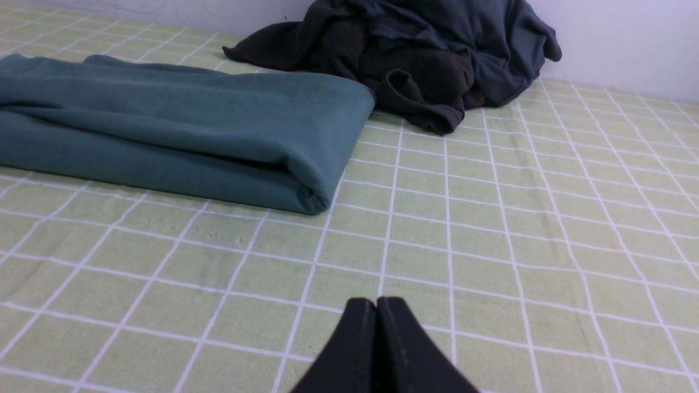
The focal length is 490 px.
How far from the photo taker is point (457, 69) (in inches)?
22.82

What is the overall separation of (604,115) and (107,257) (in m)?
0.628

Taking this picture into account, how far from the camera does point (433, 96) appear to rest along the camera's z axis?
0.591m

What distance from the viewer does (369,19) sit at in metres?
0.605

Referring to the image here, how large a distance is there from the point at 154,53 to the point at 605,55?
0.636 metres

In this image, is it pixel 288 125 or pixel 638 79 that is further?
pixel 638 79

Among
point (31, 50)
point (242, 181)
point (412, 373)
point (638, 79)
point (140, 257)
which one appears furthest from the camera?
point (638, 79)

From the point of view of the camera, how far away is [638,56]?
73.7cm

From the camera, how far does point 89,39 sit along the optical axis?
0.648 metres

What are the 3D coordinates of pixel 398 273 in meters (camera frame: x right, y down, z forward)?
(0.028, 0.050, 0.364)

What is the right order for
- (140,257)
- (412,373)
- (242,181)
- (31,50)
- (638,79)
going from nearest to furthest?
(412,373) → (140,257) → (242,181) → (31,50) → (638,79)

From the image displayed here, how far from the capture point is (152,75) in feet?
1.696

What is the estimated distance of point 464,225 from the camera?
1.394 feet

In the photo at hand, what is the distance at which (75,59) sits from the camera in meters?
0.583

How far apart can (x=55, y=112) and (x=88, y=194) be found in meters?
0.077

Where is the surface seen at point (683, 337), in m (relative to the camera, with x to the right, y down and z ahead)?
(0.222, 0.090, 0.341)

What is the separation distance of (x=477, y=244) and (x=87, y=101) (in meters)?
0.353

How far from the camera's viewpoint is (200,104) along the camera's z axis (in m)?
0.457

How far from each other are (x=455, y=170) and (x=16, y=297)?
37.9cm

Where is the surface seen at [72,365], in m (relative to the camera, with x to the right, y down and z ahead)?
(-0.155, 0.087, 0.269)

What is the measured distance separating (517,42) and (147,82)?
0.447 metres

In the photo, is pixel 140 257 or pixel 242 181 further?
pixel 242 181

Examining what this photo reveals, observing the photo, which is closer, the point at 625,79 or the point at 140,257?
the point at 140,257
